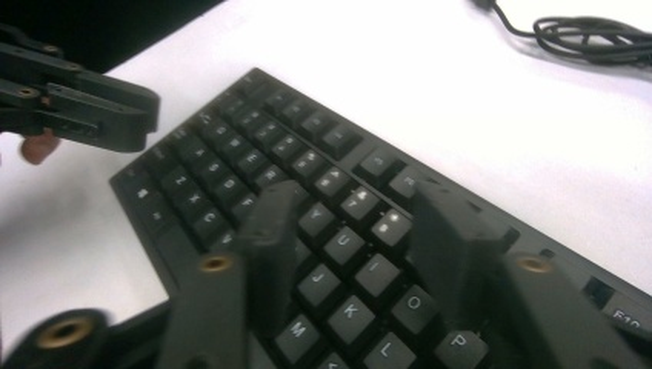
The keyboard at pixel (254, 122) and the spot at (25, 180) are 20.7 centimeters apart.
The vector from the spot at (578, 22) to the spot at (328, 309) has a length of 22.6 centimeters.
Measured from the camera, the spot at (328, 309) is 12.8 centimeters away.
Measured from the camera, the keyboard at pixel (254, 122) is 20.4 centimeters away.
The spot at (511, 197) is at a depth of 15.8 centimeters.
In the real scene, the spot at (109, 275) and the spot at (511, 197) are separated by 21.8 centimeters, point to point.
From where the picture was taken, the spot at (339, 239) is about 14.3 centimeters away.
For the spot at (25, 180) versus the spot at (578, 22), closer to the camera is the spot at (578, 22).
